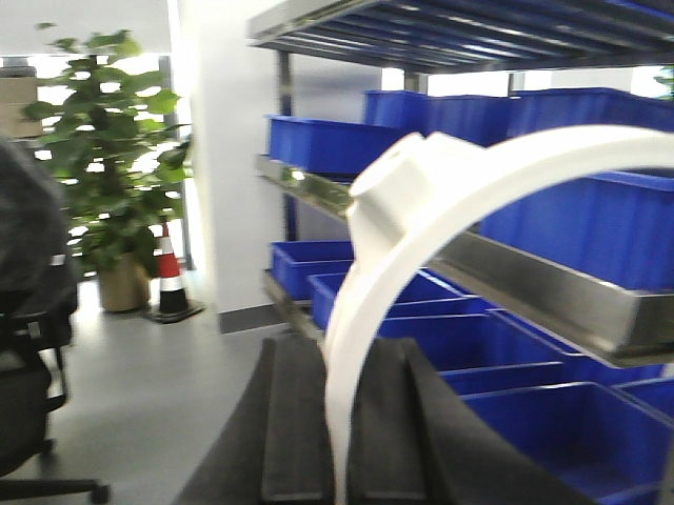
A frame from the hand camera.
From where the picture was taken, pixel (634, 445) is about 120 centimetres away.
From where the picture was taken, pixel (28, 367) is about 152 centimetres away.
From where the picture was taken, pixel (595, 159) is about 9 centimetres away.
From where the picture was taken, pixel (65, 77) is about 248 centimetres away.
